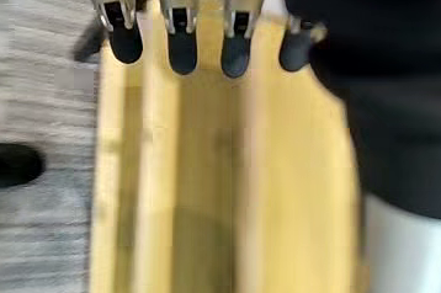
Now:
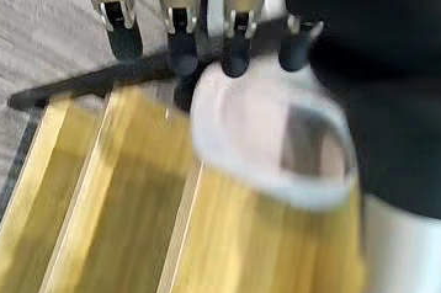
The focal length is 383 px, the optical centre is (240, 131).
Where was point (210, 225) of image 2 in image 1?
[272, 106]
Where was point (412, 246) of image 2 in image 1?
on the gripper
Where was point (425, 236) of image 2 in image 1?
on the gripper
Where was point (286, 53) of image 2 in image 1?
on the gripper
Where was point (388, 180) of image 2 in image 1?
on the gripper
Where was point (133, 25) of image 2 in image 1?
on the gripper
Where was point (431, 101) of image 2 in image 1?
on the gripper
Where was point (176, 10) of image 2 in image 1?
on the gripper
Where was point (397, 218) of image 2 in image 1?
on the gripper
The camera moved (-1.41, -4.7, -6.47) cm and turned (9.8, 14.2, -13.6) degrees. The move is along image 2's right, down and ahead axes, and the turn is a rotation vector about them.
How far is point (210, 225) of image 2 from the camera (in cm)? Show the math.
In image 1: (272, 106)
Lens distortion: small
Corrected for the turn = (272, 106) rotated by (-9.8, -14.2, 13.6) degrees = (174, 168)
Shift in y = 168 - 225 = -57 px
Pixels from centre = 168 - 131 = 37 px
Depth = (focal length * move down - pixels from centre * move ahead) / shift = (383 * (-4.7) - 37 * (-6.47)) / (-57) = (-1800.1 - (-239.39)) / (-57) = -1560.71 / (-57) = 27.4 cm
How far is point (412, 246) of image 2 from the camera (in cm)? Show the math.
In image 1: it moves with the camera, so can't triangulate
Estimated depth ≈ 7.2 cm
